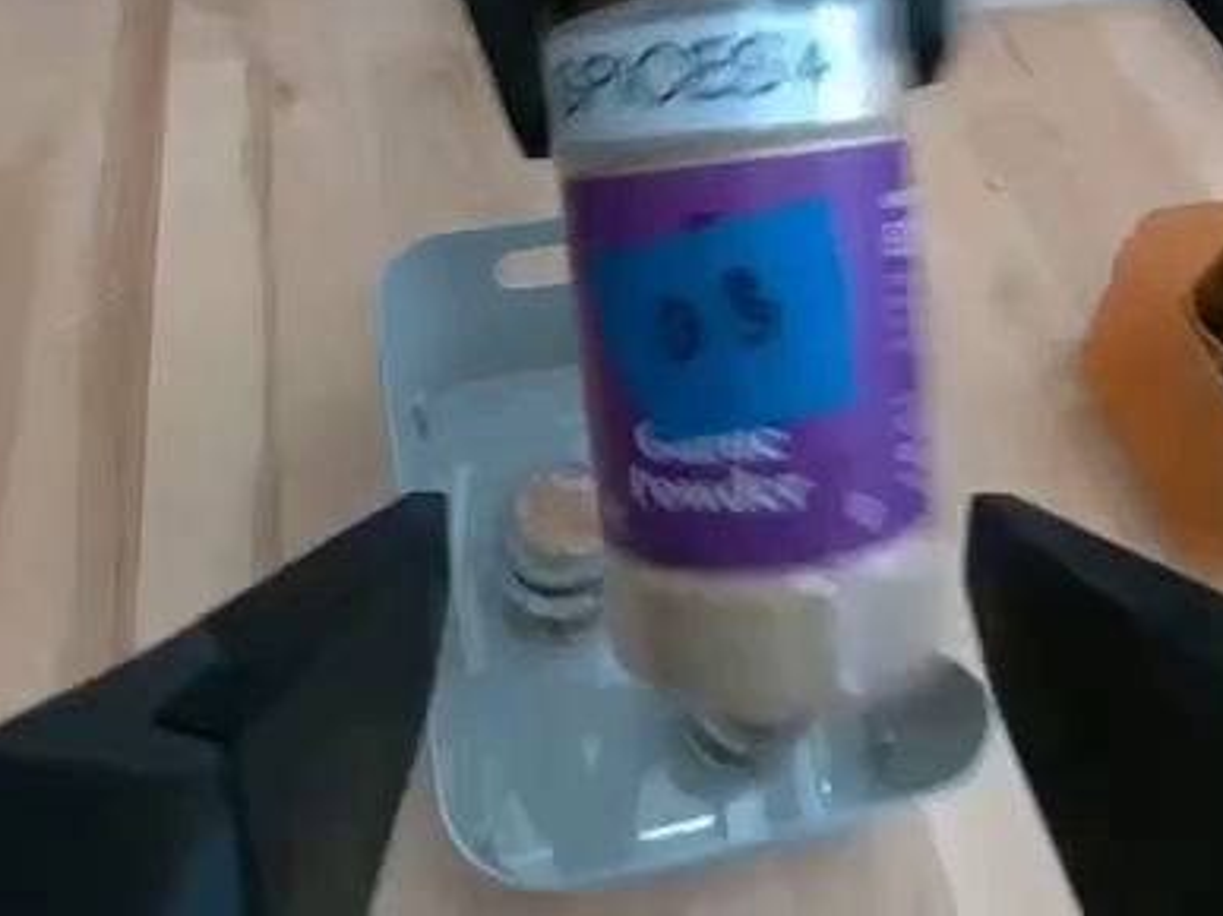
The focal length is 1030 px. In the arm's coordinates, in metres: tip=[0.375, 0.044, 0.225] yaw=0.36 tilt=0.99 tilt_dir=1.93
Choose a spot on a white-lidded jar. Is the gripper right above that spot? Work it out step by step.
White-lidded jar: at (725, 80)
Going straight down, the gripper lands at: (697, 592)
Offset right in the image: about 0.003 m
Offset up in the image: about 0.044 m
Image right, in the arm's axes = (cos(yaw), sin(yaw)) = (cos(0.36), sin(0.36)) = (0.936, 0.352)
Image up, in the arm's axes = (-sin(yaw), cos(yaw)) = (-0.352, 0.936)
Move = offset right * image right + offset up * image up = 0.003 * (0.936, 0.352) + 0.044 * (-0.352, 0.936) = (-0.013, 0.042) m
New position = tip + move = (0.375, 0.044) + (-0.013, 0.042) = (0.362, 0.086) m
Distance to move = sqrt((-0.013)^2 + 0.042^2) = 0.044 m
Lined up (within 0.02 m)? 0.044 >= 0.02, so no
